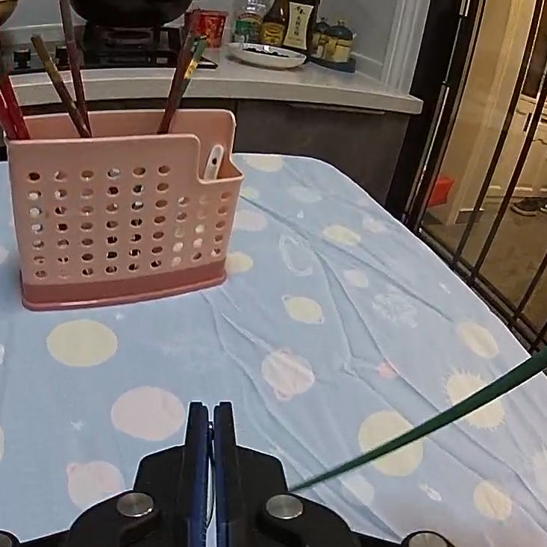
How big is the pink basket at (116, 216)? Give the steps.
Physical size ~ 15.9 cm
Opposite edges: (120, 111), (135, 300)
Apparent size = sqrt((135 - 120)**2 + (300 - 111)**2) = 190 px
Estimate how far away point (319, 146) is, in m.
1.050
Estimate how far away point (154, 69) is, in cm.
87.0
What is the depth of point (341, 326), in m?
0.395
